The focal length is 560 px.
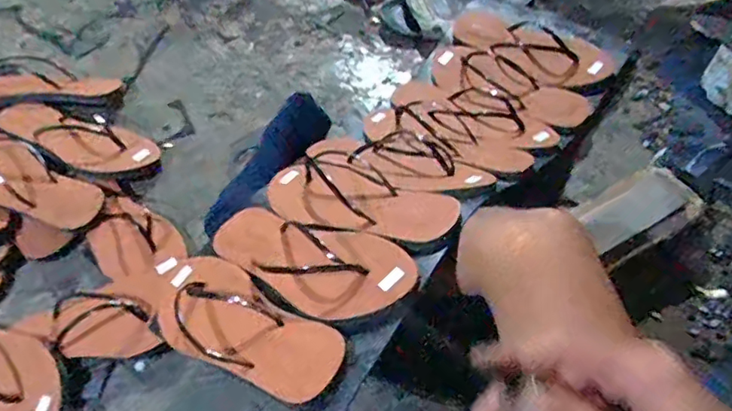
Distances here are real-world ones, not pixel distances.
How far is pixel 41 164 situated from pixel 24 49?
33.3 cm

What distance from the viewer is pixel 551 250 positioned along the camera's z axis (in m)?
0.510

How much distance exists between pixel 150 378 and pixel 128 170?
29.9 centimetres

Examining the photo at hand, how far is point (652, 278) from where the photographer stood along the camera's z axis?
64.9 cm

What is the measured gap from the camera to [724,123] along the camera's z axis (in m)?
0.756

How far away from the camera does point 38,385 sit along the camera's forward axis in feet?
2.066

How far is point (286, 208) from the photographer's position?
630mm

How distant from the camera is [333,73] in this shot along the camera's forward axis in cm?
91.1

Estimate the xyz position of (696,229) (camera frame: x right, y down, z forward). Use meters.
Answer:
(0.388, 0.028, 0.655)

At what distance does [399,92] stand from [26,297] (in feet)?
1.929

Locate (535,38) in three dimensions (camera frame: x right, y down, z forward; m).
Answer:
(0.251, -0.247, 0.825)

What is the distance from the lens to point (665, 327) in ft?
2.066

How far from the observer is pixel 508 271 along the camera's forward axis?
521 millimetres

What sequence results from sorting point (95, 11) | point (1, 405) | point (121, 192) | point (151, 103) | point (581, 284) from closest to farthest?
point (581, 284) < point (1, 405) < point (121, 192) < point (151, 103) < point (95, 11)

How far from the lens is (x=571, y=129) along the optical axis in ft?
2.509

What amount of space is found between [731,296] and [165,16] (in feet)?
3.194

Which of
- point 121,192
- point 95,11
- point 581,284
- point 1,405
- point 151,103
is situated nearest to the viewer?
point 581,284

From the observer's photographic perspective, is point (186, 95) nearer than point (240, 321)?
No

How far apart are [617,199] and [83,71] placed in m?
0.823

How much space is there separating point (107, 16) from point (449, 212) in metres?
0.777

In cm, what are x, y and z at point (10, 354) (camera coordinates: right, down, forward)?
(-40.9, 17.1, 64.3)

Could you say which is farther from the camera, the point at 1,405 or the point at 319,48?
the point at 319,48

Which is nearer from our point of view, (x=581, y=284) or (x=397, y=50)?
(x=581, y=284)
